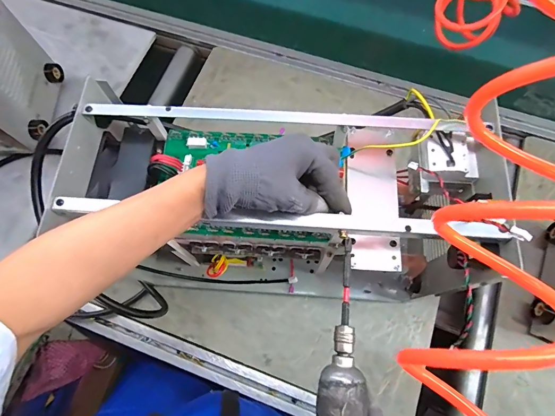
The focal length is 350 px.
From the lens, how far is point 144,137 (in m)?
0.429

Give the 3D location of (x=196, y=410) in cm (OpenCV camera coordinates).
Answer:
(-10.5, 26.2, 45.2)

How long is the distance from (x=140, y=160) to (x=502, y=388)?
25.35 inches

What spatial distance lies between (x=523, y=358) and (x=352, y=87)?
0.691m

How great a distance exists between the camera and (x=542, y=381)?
22.05 inches

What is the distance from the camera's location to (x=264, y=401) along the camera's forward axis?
0.545 meters

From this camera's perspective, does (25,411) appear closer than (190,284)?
No

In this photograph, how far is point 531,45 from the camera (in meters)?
0.763

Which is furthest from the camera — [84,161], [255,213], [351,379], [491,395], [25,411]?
[25,411]

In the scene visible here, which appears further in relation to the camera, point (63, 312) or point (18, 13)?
point (18, 13)

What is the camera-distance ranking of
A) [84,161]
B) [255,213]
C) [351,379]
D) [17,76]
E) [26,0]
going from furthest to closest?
1. [26,0]
2. [17,76]
3. [84,161]
4. [255,213]
5. [351,379]

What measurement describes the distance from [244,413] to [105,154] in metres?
0.374

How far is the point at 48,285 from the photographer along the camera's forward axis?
0.891 ft

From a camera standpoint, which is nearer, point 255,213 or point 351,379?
point 351,379

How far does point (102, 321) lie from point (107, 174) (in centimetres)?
33.2

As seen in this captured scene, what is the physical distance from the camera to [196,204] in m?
0.300

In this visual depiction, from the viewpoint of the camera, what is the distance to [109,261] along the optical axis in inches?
11.36

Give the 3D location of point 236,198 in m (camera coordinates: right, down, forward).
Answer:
(-0.036, -0.008, 0.306)

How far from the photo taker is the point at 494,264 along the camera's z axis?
0.645 feet

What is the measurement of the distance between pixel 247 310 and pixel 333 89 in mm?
499

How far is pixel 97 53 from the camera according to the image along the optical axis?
0.801 metres

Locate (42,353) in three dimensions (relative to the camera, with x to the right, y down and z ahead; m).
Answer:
(-0.470, 0.291, 0.699)

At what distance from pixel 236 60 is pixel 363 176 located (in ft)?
1.638
